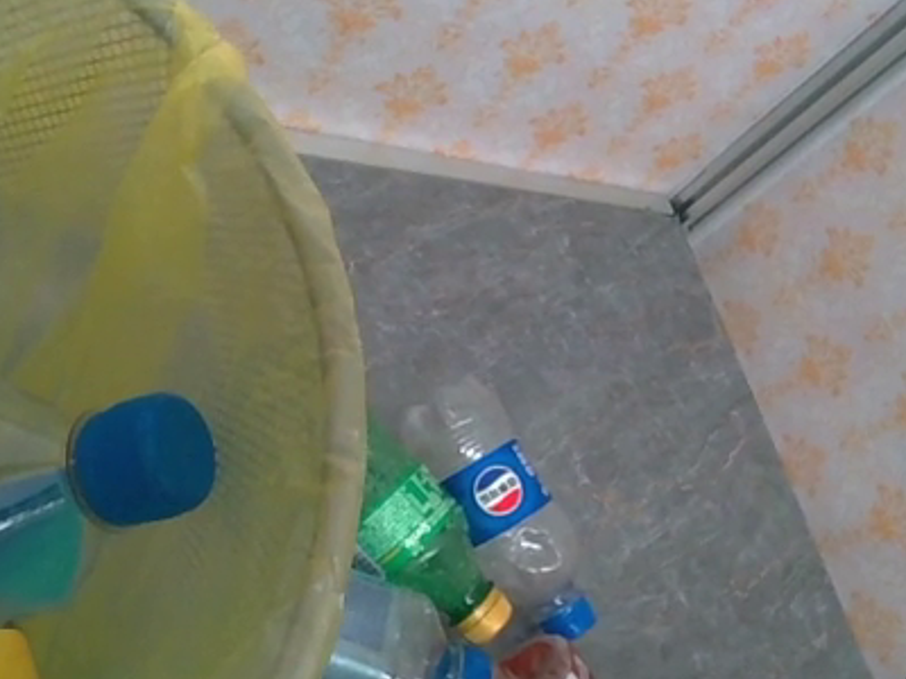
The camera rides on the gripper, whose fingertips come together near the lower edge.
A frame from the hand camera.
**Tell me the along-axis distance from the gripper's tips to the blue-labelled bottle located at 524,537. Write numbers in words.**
thirteen inches

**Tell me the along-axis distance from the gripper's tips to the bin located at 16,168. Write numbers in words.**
six inches

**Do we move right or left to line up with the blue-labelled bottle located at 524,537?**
right

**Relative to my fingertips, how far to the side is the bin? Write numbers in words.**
left five inches

